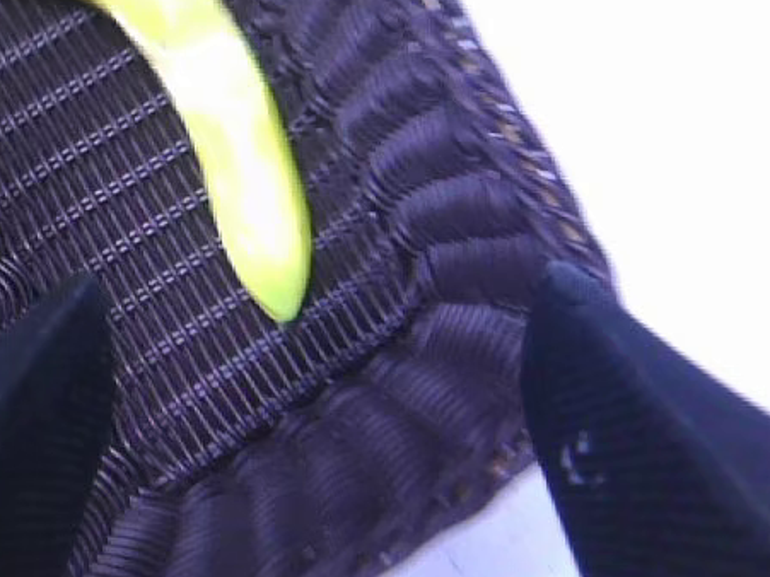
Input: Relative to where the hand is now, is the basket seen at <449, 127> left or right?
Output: right
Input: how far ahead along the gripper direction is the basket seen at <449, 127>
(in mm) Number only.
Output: 154
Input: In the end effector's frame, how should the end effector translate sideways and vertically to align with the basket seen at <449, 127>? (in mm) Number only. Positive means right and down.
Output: 44, 29
